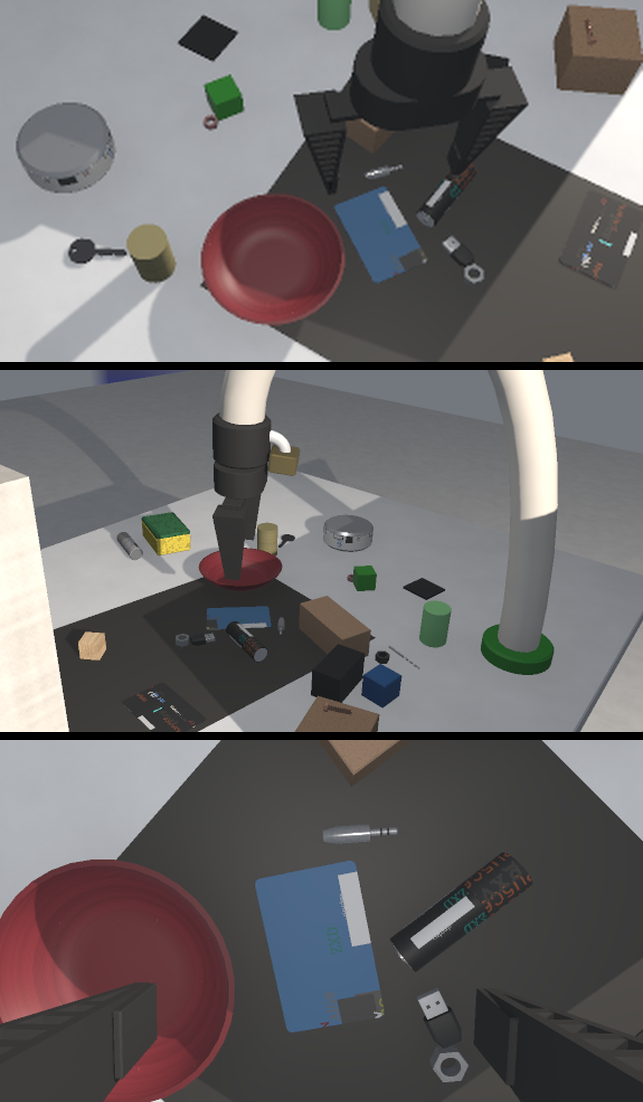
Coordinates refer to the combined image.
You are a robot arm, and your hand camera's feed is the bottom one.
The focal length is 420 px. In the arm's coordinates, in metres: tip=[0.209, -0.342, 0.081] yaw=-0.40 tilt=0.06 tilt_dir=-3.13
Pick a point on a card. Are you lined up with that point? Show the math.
Card: at (321, 946)
Going straight down, the gripper lands at: (327, 942)
Gap right in the picture ≈ -0.003 m
Gap up in the picture ≈ -0.002 m
Picture right, in the arm's axes = (cos(yaw), sin(yaw)) = (cos(-0.40), sin(-0.40)) = (0.921, -0.389)
Picture up, in the arm's axes = (-sin(yaw), cos(yaw)) = (0.389, 0.921)
Move = gap right · picture right + gap up · picture up = -0.003 · (0.921, -0.389) + (-0.002) · (0.389, 0.921) = (-0.004, -0.001) m
Goal = tip + move = (0.209, -0.342) + (-0.004, -0.001) = (0.205, -0.343) m
Distance to move = √((-0.004)² + (-0.001)²) = 0.004 m
Lined up (within 0.02 m)? 0.004 < 0.02, so yes
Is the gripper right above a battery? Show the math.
Battery: at (462, 911)
Going straight down, the gripper lands at: (327, 942)
Gap right in the picture ≈ 0.064 m
Gap up in the picture ≈ 0.021 m
Picture right, in the arm's axes = (cos(yaw), sin(yaw)) = (cos(-0.40), sin(-0.40)) = (0.921, -0.389)
Picture up, in the arm's axes = (-sin(yaw), cos(yaw)) = (0.389, 0.921)
Move = gap right · picture right + gap up · picture up = 0.064 · (0.921, -0.389) + 0.021 · (0.389, 0.921) = (0.067, -0.006) m
Goal = tip + move = (0.209, -0.342) + (0.067, -0.006) = (0.276, -0.348) m
Distance to move = √(0.067² + (-0.006)²) = 0.067 m
Lined up (within 0.02 m)? 0.067 ≥ 0.02, so no
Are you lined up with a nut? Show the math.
Nut: at (453, 1071)
Going straight down, the gripper lands at: (327, 942)
Gap right in the picture ≈ 0.069 m
Gap up in the picture ≈ -0.068 m
Picture right, in the arm's axes = (cos(yaw), sin(yaw)) = (cos(-0.40), sin(-0.40)) = (0.921, -0.389)
Picture up, in the arm's axes = (-sin(yaw), cos(yaw)) = (0.389, 0.921)
Move = gap right · picture right + gap up · picture up = 0.069 · (0.921, -0.389) + (-0.068) · (0.389, 0.921) = (0.037, -0.089) m
Goal = tip + move = (0.209, -0.342) + (0.037, -0.089) = (0.246, -0.431) m
Distance to move = √(0.037² + (-0.089)²) = 0.096 m
Lined up (within 0.02 m)? 0.096 ≥ 0.02, so no
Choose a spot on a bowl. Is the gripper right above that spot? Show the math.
Bowl: at (112, 946)
Going straight down, the gripper lands at: (327, 942)
Gap right in the picture ≈ -0.115 m
Gap up in the picture ≈ -0.005 m
Picture right, in the arm's axes = (cos(yaw), sin(yaw)) = (cos(-0.40), sin(-0.40)) = (0.921, -0.389)
Picture up, in the arm's axes = (-sin(yaw), cos(yaw)) = (0.389, 0.921)
Move = gap right · picture right + gap up · picture up = -0.115 · (0.921, -0.389) + (-0.005) · (0.389, 0.921) = (-0.108, 0.040) m
Goal = tip + move = (0.209, -0.342) + (-0.108, 0.040) = (0.101, -0.302) m
Distance to move = √((-0.108)² + 0.040²) = 0.115 m
Lined up (within 0.02 m)? 0.115 ≥ 0.02, so no
